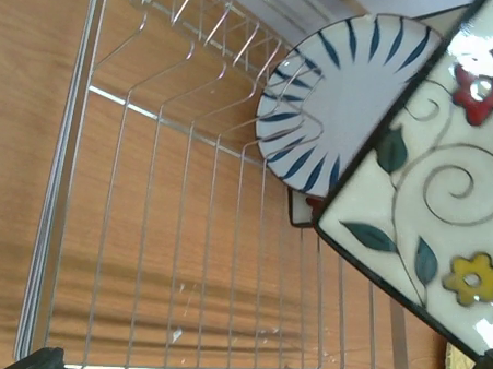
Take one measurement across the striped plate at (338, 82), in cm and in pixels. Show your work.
Actual size ≈ 19.2 cm
Opposite edges: (272, 169), (387, 15)
Apparent size = √((387 - 272)² + (169 - 15)²) = 192 px
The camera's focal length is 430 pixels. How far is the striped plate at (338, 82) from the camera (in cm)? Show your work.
Depth = focal length × actual size / apparent size = 430 × 19.2 / 192 = 43.0 cm
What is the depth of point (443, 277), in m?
0.264
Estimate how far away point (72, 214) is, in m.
0.309
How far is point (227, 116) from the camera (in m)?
0.443
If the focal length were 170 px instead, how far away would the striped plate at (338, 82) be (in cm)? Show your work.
Depth = focal length × actual size / apparent size = 170 × 19.2 / 192 = 17.0 cm
